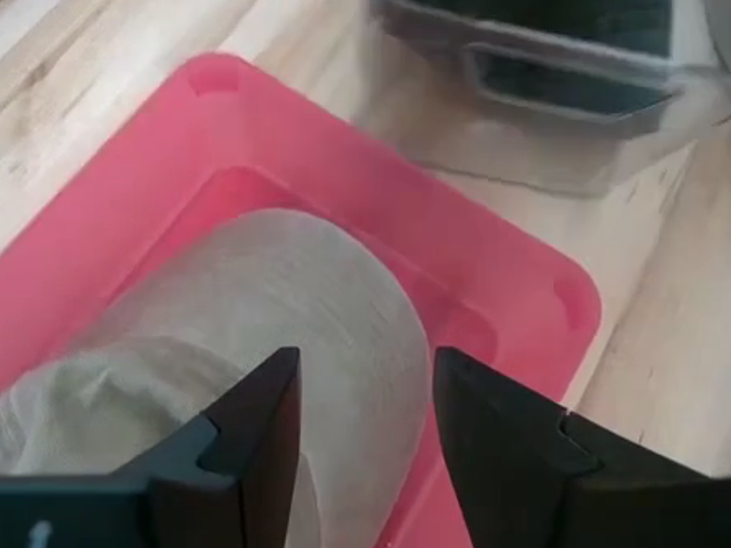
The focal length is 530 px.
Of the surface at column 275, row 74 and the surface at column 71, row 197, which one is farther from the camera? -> The surface at column 275, row 74 is more distant.
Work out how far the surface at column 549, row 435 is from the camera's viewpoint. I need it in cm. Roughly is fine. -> Its depth is about 7 centimeters.
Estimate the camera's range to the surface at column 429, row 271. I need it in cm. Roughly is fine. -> 26 centimeters or so.
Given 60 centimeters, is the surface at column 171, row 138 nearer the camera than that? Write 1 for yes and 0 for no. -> 1
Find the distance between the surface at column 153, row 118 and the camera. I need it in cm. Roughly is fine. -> Around 24 centimeters.
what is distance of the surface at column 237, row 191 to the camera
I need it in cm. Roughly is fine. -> Maybe 27 centimeters.
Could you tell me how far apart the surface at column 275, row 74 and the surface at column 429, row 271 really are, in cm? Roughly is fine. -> Approximately 14 centimeters.
